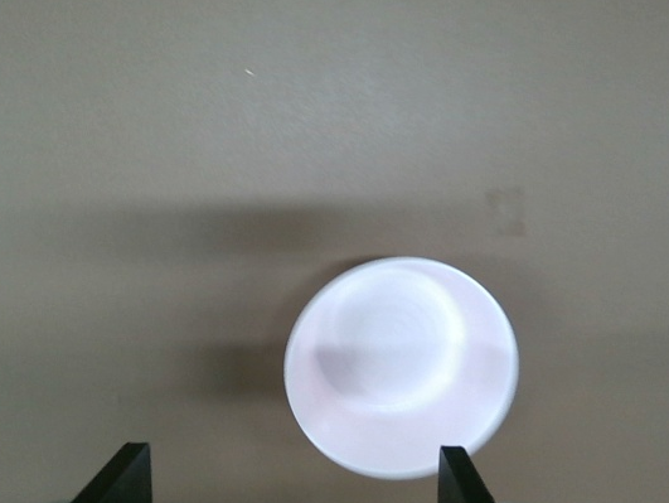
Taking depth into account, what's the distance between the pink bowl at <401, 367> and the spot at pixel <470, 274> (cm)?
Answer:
about 7.0 cm
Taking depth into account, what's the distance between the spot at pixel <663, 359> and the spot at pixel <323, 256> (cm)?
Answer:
about 22.8 cm
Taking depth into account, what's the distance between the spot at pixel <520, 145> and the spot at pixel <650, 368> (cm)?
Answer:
about 16.9 cm
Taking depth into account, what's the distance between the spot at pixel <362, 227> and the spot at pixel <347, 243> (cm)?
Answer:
about 1.3 cm
